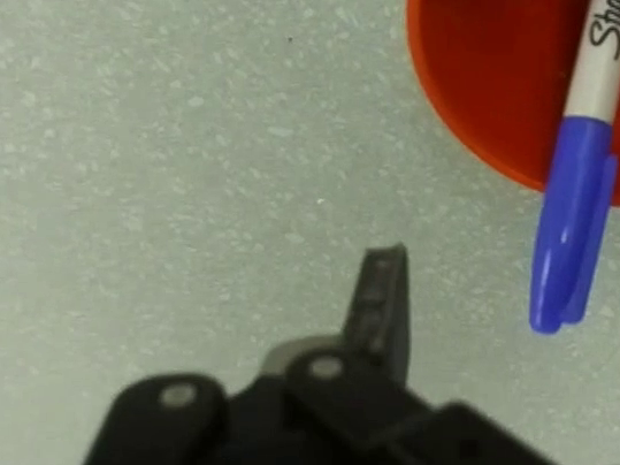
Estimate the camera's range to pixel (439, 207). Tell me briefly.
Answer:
334 mm.
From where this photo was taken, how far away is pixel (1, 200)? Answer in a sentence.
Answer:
It's 440 mm away.
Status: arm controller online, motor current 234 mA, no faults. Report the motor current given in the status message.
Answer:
The motor current is 234 mA.
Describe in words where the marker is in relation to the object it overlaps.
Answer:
The marker lies across the rim of a red-orange round dish, with its capped end sticking out past the edge.
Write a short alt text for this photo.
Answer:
A dark gripper over a speckled pale surface, with a blue-capped marker resting across the edge of a red-orange round dish.
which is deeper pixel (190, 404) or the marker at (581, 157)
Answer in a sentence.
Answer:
The marker at (581, 157) is the farther one.
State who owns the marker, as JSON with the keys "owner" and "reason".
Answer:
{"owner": null, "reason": "The photo doesn't show who owns the marker."}
